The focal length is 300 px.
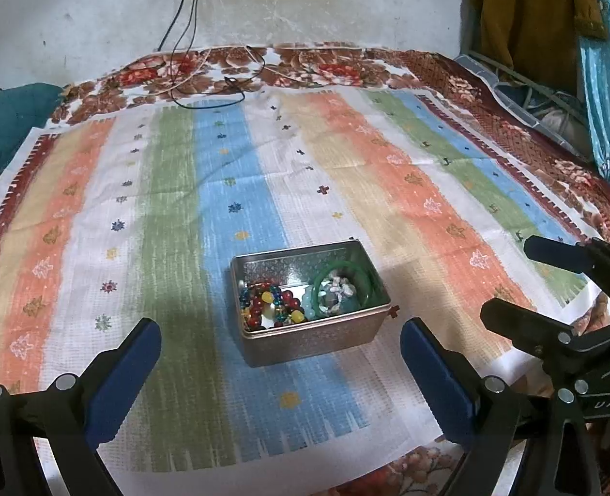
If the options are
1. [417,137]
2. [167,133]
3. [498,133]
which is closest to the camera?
[167,133]

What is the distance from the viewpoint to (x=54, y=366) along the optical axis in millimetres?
224

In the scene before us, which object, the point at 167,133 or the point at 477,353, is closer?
the point at 477,353

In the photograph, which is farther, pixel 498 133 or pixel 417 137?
pixel 498 133

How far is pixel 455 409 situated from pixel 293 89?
2.841 feet

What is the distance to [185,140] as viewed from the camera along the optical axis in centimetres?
55.3

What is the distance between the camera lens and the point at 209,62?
32.81 inches

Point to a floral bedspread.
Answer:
[324, 65]

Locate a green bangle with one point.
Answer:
[343, 283]

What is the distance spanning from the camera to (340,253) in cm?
32.6

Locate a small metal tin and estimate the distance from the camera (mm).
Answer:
(310, 341), 264 mm

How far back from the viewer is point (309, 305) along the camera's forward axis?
334mm

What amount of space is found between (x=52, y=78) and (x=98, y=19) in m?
0.29

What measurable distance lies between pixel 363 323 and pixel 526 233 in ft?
1.40

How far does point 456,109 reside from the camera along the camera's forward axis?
88.1 centimetres

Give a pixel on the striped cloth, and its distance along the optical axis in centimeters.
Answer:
[178,220], 40.4 centimeters

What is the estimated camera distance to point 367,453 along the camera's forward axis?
21.3 cm

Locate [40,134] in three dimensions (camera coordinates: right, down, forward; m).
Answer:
(-0.754, -0.325, 0.556)

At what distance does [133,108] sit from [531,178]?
3.625 feet

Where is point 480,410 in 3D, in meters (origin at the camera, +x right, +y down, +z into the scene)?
(0.049, 0.045, 0.063)

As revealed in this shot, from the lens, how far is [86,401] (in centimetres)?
5.6
